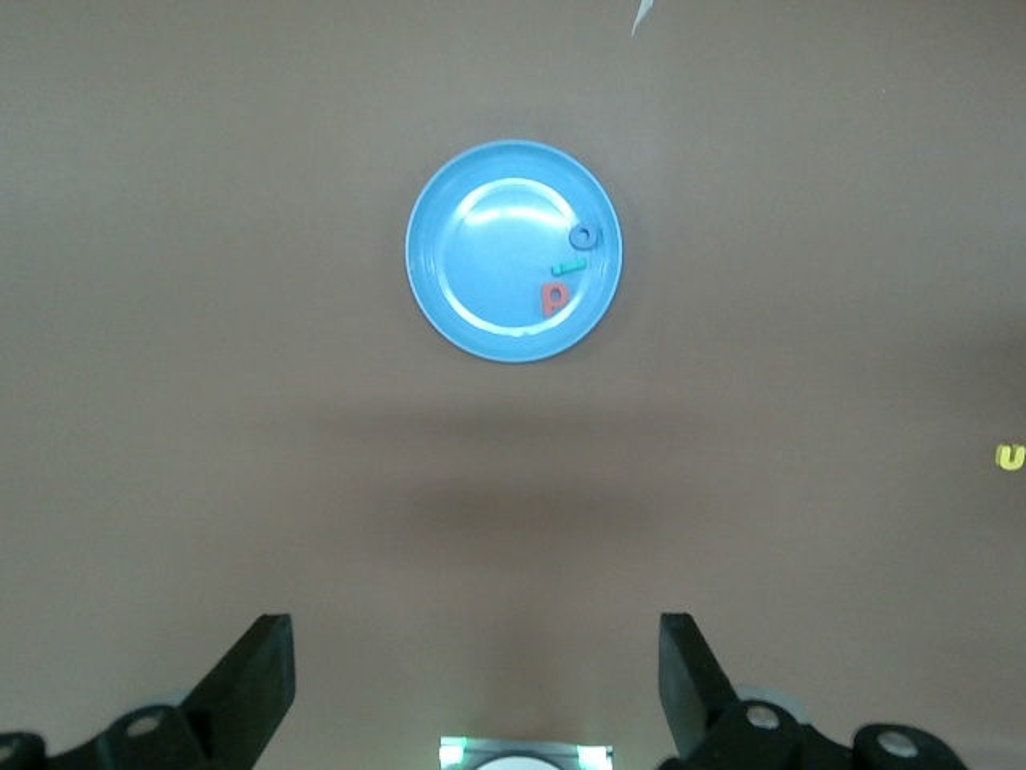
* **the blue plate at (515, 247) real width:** 19.6 centimeters
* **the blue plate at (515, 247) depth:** 58.4 centimeters
